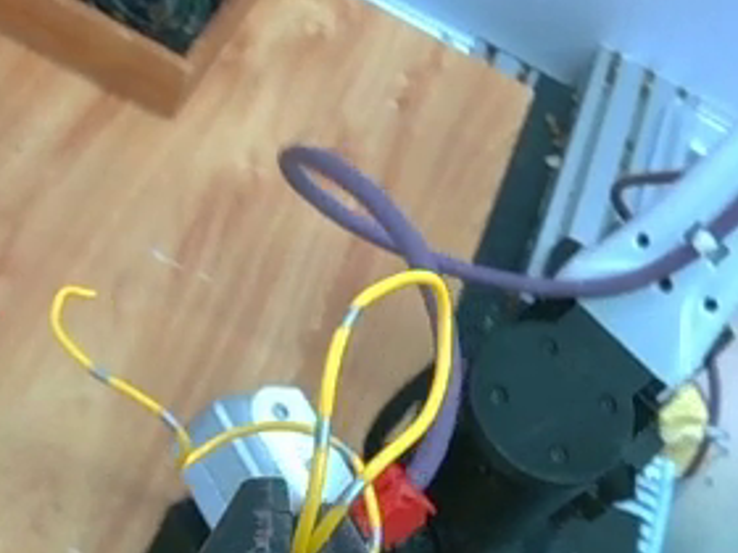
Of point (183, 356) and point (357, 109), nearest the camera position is point (183, 356).
